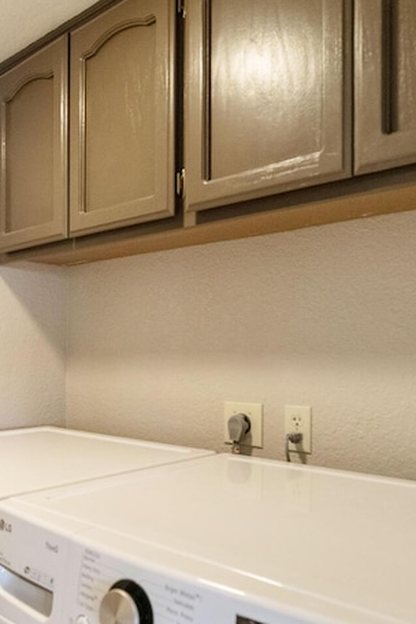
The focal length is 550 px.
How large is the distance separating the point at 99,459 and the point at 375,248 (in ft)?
2.56

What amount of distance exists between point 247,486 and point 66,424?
1.07m

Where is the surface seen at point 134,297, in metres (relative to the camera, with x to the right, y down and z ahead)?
(-0.24, -0.04, 1.74)

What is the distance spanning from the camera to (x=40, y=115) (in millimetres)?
1589

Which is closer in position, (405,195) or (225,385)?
(405,195)

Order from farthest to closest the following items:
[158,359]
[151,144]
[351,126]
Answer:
1. [158,359]
2. [151,144]
3. [351,126]

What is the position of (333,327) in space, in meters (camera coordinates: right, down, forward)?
(0.28, 0.04, 1.33)

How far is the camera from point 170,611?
0.57m

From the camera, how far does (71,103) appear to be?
148 cm

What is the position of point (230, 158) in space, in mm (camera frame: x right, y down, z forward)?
(35, -306, 1172)

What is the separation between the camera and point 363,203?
1.14 m

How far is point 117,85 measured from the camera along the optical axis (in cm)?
138

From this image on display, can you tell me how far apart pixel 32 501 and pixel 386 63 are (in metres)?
0.91

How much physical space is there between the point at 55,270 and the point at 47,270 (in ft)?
0.13

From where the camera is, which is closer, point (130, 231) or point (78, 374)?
point (130, 231)

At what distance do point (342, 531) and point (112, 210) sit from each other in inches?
35.6

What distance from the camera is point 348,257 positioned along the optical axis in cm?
133

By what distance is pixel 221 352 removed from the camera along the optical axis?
4.97 feet

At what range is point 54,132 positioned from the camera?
1.53m

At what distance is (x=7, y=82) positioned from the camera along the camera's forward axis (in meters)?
1.70

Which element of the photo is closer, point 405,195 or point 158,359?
point 405,195

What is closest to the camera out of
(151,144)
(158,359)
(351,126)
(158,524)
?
(158,524)

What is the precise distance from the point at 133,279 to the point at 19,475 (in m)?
0.84
